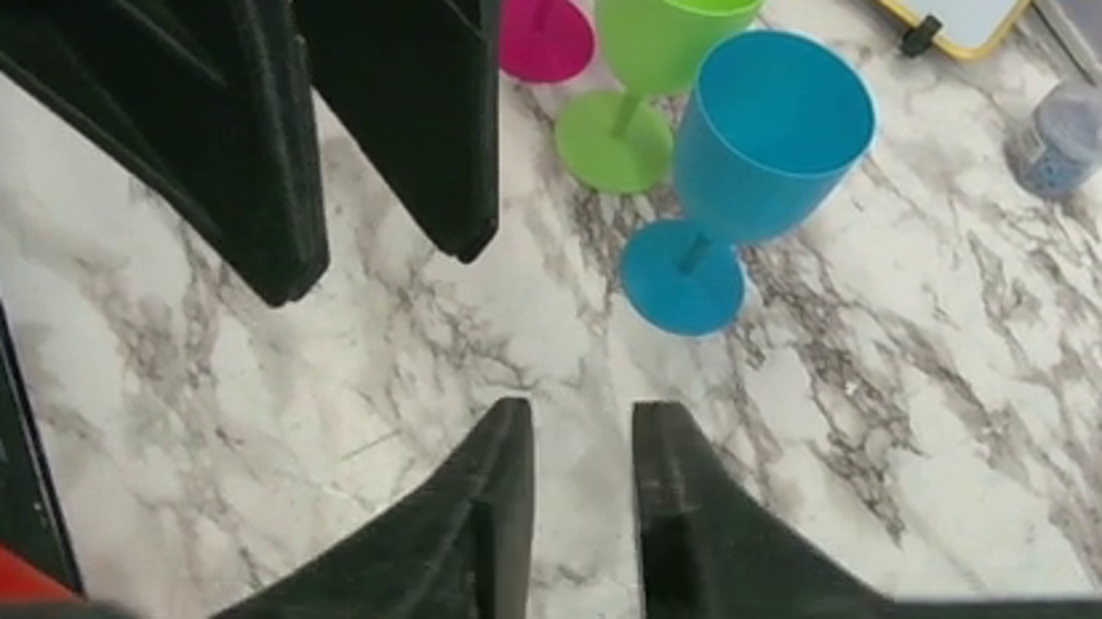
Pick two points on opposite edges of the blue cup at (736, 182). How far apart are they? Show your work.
Actual size ≈ 7.0 cm
Opposite edges: (677, 136), (795, 229)
Size in pixels = √((795 − 677)² + (229 − 136)²) = 150 px
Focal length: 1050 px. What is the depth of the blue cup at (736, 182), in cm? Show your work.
Depth = focal length × actual size ÷ size in pixels = 1050 × 7.0 ÷ 150 = 49.0 cm
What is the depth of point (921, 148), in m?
0.702
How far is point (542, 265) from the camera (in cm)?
58.8
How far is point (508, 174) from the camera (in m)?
0.609
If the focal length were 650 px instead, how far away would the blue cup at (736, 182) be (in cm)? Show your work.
Depth = focal length × actual size ÷ size in pixels = 650 × 7.0 ÷ 150 = 30.3 cm
